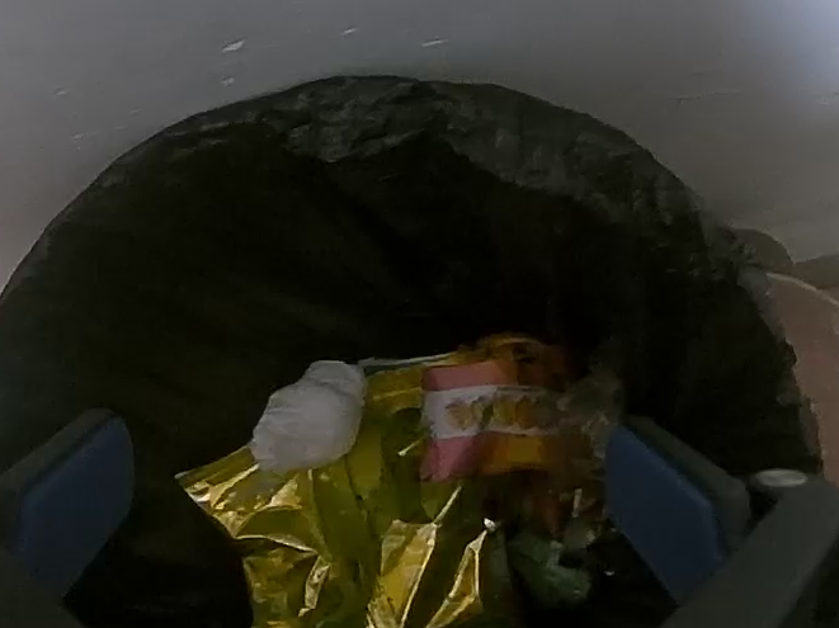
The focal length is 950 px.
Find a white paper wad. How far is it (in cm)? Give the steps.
Position in the image: (307, 420)
Edges: (255, 465), (365, 382)
Span in the image = √((365 - 255)² + (465 - 382)²) = 138 px
True span ≈ 5.4 cm
Distance from the camera = focal length × true span / span in the image = 950 × 5.4 / 138 = 37.2 cm
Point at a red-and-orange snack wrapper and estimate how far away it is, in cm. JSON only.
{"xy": [493, 412], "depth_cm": 34.0}
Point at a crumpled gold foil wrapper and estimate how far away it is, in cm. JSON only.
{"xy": [366, 571], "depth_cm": 34.4}
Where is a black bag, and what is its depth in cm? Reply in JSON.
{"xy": [390, 165], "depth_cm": 28.5}
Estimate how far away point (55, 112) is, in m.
0.288
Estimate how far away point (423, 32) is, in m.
0.272
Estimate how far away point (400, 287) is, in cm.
34.2
